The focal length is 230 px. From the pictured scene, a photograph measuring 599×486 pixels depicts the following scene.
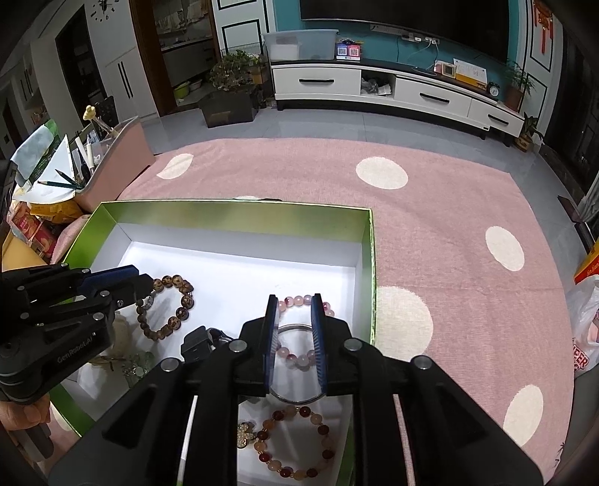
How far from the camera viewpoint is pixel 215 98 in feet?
4.293

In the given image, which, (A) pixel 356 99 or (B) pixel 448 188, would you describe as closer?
(B) pixel 448 188

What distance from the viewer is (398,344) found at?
15.6 centimetres

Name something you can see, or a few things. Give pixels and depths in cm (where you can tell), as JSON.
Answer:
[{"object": "pink bead bracelet", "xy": [300, 357]}, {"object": "red-and-peach bracelet", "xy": [296, 443]}, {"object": "box", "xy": [369, 262], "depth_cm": 12.8}, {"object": "silver bangle", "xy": [296, 327]}]

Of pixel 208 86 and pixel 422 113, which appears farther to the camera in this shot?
pixel 208 86

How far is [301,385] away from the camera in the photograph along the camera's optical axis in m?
0.143

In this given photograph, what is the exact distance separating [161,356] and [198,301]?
0.063 metres

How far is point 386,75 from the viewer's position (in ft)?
3.966

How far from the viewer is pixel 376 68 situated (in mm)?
1108

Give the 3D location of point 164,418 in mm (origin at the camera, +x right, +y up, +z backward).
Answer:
(-35, -47, -40)

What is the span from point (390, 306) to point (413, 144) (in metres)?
1.330

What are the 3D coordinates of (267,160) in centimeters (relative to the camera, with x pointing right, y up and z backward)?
(-4.2, 11.9, -31.5)

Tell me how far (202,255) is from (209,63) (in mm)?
3777

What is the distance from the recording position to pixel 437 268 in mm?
193

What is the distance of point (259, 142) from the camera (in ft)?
1.121

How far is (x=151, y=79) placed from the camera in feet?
5.141

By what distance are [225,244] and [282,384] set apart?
0.128 metres

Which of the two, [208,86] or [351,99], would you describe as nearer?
[351,99]
